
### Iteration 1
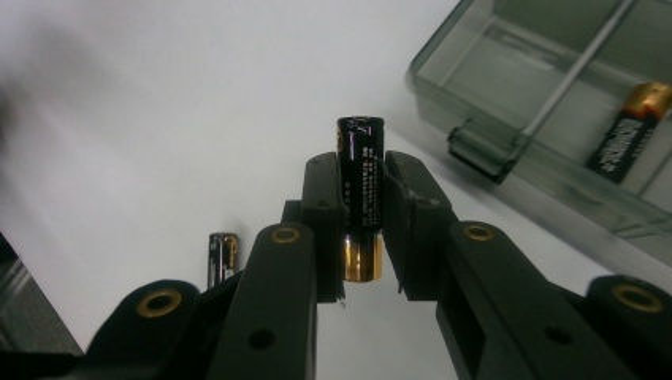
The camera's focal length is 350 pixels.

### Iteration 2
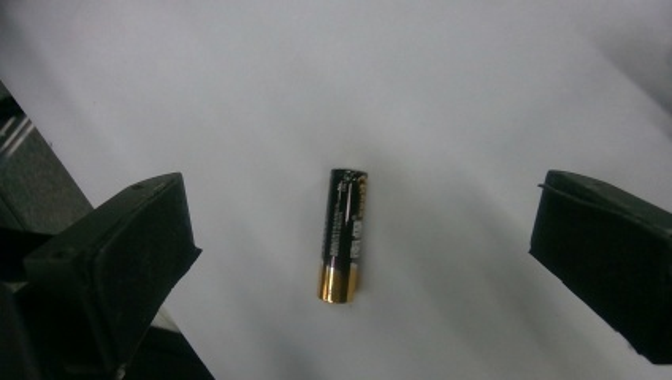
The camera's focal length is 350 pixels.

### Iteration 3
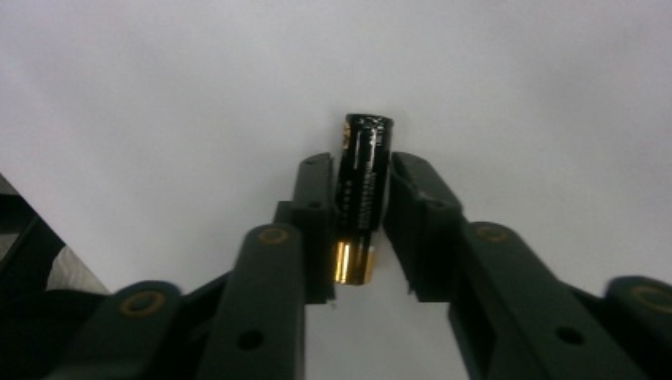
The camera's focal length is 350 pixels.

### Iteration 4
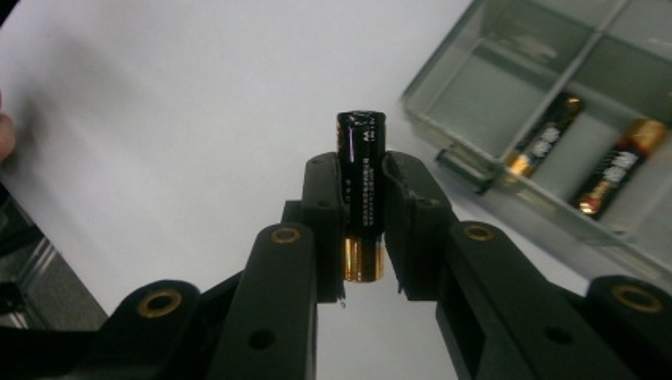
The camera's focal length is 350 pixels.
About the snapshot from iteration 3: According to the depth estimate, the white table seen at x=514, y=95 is 102 mm from the camera.
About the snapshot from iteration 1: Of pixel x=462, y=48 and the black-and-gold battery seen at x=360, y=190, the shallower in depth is the black-and-gold battery seen at x=360, y=190.
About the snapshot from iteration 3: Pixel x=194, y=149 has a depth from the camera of 111 mm.
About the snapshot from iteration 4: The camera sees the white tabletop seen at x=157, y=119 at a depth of 242 mm.
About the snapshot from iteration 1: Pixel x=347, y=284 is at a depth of 159 mm.
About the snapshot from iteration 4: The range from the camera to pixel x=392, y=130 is 189 mm.
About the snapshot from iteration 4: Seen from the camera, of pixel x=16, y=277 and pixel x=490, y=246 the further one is pixel x=16, y=277.
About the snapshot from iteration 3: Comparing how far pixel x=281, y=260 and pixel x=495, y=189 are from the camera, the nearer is pixel x=281, y=260.
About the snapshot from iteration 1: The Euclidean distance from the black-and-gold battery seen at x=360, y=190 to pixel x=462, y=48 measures 114 mm.
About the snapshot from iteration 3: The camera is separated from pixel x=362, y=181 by 88 mm.
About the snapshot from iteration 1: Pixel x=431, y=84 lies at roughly 126 mm from the camera.
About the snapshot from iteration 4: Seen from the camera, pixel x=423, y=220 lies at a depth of 75 mm.
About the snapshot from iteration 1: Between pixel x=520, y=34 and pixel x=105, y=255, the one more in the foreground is pixel x=520, y=34.
